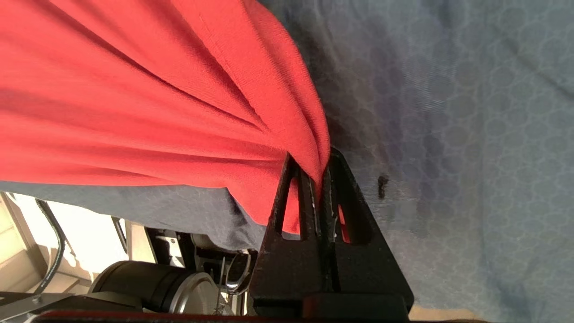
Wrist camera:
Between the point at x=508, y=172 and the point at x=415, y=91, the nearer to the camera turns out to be the point at x=415, y=91.
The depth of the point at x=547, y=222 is 11.4cm.
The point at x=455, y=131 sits 8.5cm from the camera.
